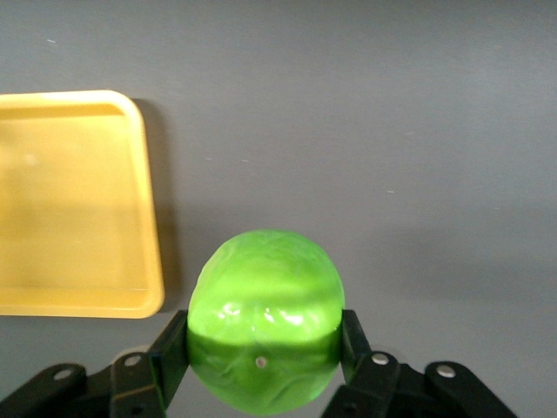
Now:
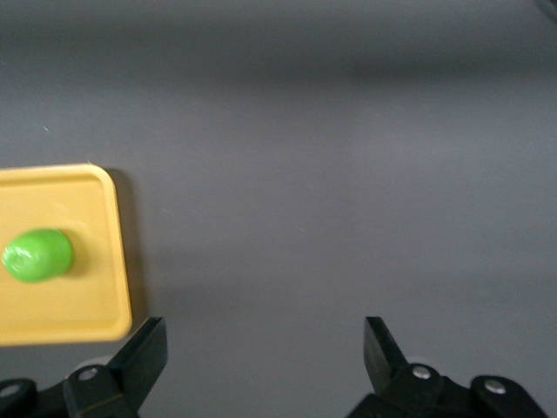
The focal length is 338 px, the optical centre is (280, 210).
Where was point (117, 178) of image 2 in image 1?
[145, 113]
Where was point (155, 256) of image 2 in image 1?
[193, 218]
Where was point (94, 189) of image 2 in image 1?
[116, 126]
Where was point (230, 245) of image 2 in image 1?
[292, 208]
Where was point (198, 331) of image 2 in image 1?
hidden
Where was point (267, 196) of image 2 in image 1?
[348, 144]
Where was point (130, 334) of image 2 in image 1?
[161, 313]
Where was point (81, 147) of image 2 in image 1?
[98, 69]
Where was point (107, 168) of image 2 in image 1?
[133, 98]
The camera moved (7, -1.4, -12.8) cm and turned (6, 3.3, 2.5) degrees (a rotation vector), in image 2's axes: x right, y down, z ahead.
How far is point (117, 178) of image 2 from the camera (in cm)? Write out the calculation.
Same point in image 1: (145, 113)
Lens distortion: small
Corrected for the turn = (145, 113) rotated by (-6, -3.3, -2.5) degrees = (122, 155)
Disparity in y = 155 - 178 = -23 px
Pixels from centre = 155 - 210 = -55 px
Depth = (focal length * move down - pixels from centre * move ahead) / disparity = (338 * (-1.4) - (-55) * (-12.8)) / (-23) = (-473.2 - 704) / (-23) = -1177.2 / (-23) = 51.2 cm
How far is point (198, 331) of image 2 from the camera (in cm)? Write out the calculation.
Same point in image 1: hidden, so can't triangulate
Estimated depth: about 53.9 cm
